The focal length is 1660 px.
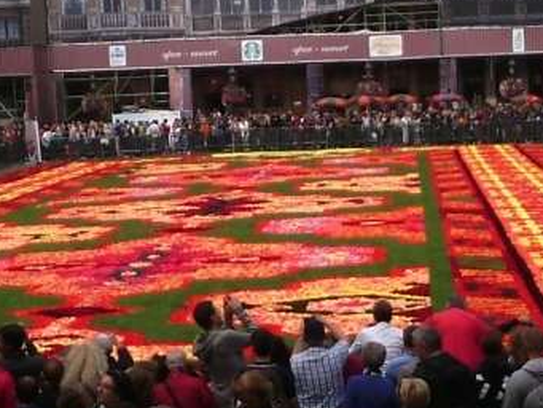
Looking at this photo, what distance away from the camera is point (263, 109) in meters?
73.7

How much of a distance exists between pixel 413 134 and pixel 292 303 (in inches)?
1407

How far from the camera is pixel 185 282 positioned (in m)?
25.3

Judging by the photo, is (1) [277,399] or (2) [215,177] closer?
(1) [277,399]

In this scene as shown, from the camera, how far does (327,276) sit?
25287mm

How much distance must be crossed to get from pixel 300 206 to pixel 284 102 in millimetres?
37473

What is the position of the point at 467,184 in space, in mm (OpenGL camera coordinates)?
(4642, 476, -39644)

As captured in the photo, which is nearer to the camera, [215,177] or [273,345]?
[273,345]

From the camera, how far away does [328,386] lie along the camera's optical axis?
39.9ft

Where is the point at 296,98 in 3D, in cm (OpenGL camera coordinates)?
(113, 468, -7334)

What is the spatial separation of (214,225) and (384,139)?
25387 millimetres

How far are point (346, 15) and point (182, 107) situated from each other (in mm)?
8514

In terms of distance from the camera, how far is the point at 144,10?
7271cm

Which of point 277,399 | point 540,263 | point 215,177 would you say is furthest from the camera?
point 215,177

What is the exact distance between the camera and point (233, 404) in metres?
11.5

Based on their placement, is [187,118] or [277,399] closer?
[277,399]

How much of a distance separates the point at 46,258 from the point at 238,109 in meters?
42.4

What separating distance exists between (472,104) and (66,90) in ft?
58.1

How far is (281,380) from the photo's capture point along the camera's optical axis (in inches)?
446

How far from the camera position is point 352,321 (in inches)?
831

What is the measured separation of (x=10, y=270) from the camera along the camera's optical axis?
2779 cm

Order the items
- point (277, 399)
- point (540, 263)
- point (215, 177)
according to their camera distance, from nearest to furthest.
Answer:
point (277, 399) < point (540, 263) < point (215, 177)

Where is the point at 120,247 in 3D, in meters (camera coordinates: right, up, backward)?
(-2.76, -0.80, -30.22)
